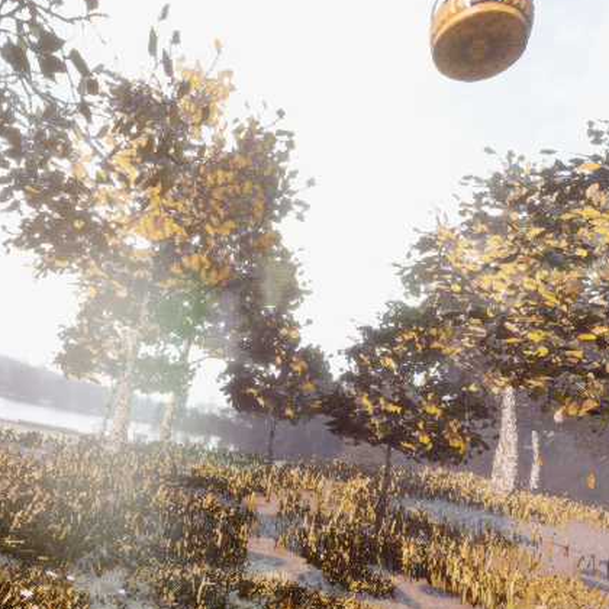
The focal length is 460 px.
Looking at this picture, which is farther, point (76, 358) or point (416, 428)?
point (76, 358)

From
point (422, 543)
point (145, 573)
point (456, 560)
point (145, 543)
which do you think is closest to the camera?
point (145, 573)

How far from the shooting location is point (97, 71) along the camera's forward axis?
1737 centimetres

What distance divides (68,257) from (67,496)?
54.5ft

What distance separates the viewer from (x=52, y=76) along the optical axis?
13997 millimetres

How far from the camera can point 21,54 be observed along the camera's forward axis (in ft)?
45.7

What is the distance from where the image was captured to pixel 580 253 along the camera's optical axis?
1931cm

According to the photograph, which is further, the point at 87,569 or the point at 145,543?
the point at 145,543

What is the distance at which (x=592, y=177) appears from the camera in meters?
18.9

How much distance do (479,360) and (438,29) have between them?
4548 centimetres

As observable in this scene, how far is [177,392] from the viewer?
37.4m

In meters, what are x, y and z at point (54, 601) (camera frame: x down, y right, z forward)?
(6.60, -5.60, 9.75)

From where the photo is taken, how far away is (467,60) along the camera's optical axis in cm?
930

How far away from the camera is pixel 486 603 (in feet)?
59.4

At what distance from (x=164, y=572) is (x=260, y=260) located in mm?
21199

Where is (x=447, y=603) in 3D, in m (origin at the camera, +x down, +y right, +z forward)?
(10.65, 4.93, 17.24)

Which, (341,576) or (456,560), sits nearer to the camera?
(341,576)

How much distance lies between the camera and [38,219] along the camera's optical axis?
2492 cm

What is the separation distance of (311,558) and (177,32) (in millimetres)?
19604

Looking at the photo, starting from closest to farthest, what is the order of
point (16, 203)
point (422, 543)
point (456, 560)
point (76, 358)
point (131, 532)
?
1. point (131, 532)
2. point (456, 560)
3. point (422, 543)
4. point (16, 203)
5. point (76, 358)

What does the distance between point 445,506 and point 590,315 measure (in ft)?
78.1

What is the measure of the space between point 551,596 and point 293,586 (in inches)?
476

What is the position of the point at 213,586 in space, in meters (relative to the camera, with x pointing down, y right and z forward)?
(8.53, -2.82, 13.82)
